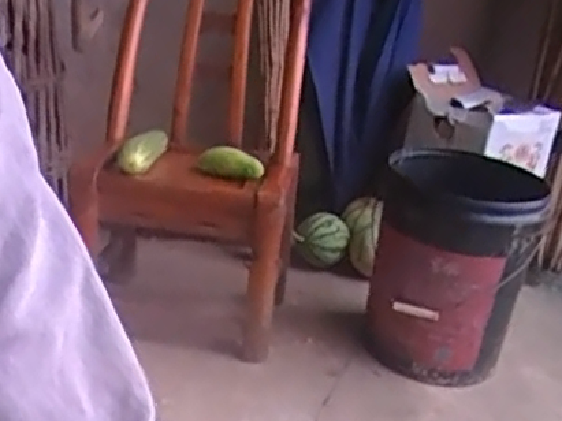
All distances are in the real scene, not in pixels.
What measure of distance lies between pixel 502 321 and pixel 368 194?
1.826ft

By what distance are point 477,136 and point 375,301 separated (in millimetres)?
511

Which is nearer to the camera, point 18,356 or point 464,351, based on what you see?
point 18,356

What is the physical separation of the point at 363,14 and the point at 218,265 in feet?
2.42

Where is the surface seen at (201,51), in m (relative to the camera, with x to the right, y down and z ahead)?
(-0.162, -0.326, 1.609)

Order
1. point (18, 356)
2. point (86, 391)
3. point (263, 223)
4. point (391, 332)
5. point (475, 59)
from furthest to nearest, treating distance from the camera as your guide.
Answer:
point (475, 59) → point (391, 332) → point (263, 223) → point (86, 391) → point (18, 356)

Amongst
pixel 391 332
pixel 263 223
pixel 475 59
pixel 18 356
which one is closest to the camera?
pixel 18 356

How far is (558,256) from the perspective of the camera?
2.00 meters

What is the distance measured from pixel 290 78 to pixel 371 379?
59.2cm

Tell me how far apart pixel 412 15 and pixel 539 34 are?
32.4cm

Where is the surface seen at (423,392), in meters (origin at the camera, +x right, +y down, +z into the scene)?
(0.256, 0.329, 1.421)

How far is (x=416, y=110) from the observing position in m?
1.90

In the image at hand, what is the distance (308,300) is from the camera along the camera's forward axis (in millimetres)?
1704

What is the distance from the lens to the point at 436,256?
140.3 centimetres

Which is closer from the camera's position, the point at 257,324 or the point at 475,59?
the point at 257,324

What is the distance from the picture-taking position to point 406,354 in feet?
4.79

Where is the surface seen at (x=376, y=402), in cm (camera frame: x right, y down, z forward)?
(16.9, 34.0, 139.2)

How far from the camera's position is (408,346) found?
1450mm

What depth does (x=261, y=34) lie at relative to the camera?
1.81 metres

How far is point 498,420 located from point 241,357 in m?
0.49

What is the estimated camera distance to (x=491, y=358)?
4.859ft

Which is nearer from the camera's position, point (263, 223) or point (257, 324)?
point (263, 223)

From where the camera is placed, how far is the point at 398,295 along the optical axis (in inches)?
56.85
